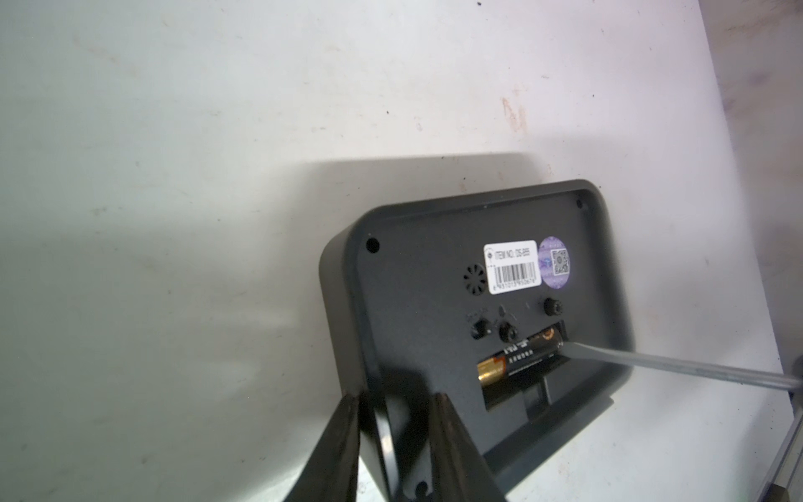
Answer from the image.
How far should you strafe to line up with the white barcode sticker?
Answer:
5.0 cm to the right.
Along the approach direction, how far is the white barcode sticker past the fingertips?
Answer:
Roughly 4.5 cm.
